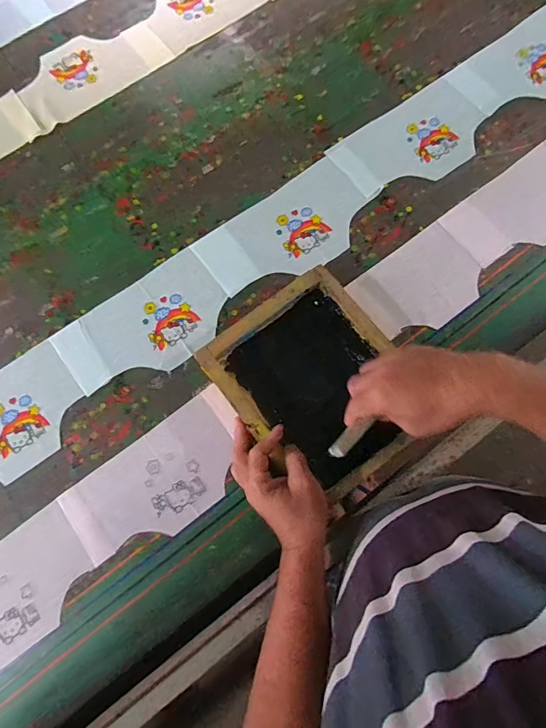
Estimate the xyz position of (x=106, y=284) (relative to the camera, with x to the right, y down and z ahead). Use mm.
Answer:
(-258, -124, 649)

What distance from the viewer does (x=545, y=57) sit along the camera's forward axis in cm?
73.9

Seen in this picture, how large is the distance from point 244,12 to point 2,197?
54.7 cm

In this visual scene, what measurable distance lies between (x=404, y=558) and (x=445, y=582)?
52mm

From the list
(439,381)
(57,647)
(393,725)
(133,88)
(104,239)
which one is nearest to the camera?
(393,725)

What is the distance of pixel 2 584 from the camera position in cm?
54.4

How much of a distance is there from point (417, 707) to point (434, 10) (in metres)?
1.067

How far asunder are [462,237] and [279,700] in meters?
0.645

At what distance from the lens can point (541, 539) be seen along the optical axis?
331 mm

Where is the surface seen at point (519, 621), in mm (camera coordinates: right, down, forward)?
(163, 171, 277)

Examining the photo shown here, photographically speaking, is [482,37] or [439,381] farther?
[482,37]

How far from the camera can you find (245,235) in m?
0.663

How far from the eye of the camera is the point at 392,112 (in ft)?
2.336

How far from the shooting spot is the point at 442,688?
266 mm

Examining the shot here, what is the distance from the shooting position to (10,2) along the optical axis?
77.9 cm

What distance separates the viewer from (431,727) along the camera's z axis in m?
0.251

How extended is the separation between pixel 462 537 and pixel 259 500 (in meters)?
0.220

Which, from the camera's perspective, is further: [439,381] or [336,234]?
[336,234]

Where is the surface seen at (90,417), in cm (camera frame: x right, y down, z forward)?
(-26.1, 7.6, 59.8)

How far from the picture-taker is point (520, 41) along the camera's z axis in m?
0.756

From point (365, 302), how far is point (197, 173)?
349 millimetres

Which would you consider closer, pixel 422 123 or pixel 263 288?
pixel 263 288

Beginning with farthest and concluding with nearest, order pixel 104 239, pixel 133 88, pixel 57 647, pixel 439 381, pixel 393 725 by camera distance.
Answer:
1. pixel 133 88
2. pixel 104 239
3. pixel 57 647
4. pixel 439 381
5. pixel 393 725
